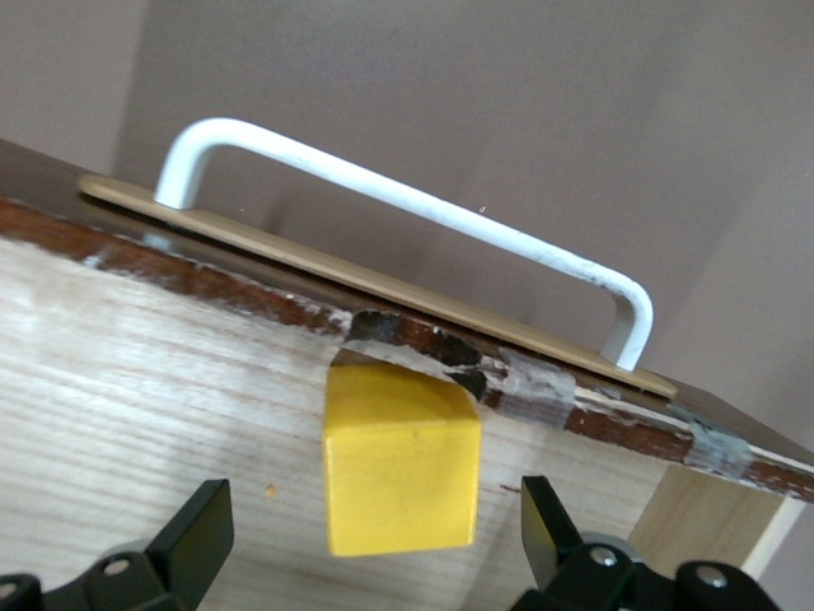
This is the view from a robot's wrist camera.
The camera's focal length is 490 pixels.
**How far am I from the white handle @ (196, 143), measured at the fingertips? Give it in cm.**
11.9 cm, roughly.

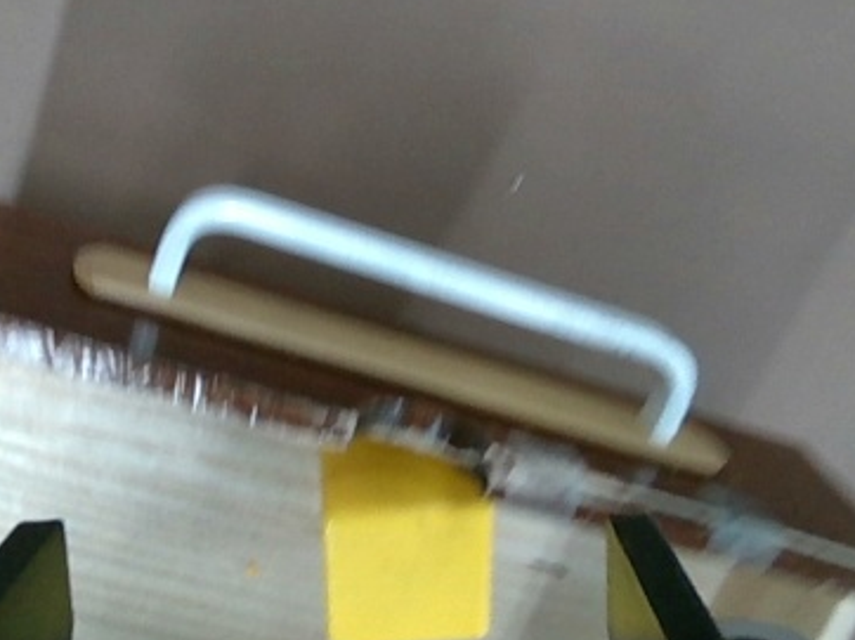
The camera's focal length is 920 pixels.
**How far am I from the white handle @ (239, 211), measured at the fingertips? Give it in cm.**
10.7 cm, roughly.

